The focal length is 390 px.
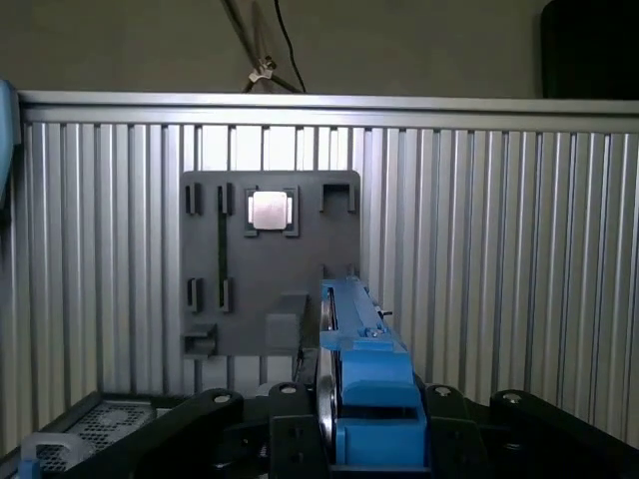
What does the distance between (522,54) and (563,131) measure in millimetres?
952

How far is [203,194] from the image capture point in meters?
0.448

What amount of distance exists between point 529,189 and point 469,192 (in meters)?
0.070

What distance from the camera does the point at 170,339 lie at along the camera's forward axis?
0.466 m

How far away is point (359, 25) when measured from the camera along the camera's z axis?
121.0cm

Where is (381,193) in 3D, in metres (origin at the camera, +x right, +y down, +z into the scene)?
(0.071, -0.057, 0.458)

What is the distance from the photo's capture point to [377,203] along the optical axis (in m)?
0.457

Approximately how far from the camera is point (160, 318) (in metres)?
0.465

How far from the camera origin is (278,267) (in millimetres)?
454

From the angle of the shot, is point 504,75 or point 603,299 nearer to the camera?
point 603,299

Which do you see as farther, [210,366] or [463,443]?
[210,366]

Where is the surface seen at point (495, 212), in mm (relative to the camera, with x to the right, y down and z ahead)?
(204, -35, 457)

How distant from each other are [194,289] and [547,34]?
1282 mm

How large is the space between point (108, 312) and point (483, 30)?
4.285ft

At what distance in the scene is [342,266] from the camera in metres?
0.452

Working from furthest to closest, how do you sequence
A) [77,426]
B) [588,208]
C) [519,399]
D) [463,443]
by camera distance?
[588,208], [77,426], [519,399], [463,443]

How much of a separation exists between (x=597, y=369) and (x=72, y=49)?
1.563 meters

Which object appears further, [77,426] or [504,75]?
[504,75]

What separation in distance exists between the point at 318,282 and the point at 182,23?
3.758ft

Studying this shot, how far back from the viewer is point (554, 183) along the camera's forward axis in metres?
0.458

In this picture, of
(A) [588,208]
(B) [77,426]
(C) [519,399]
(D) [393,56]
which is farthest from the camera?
(D) [393,56]

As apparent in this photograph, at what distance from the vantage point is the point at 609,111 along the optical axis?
1.484 feet

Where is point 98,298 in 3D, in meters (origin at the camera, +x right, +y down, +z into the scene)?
(-0.267, 0.068, 0.465)
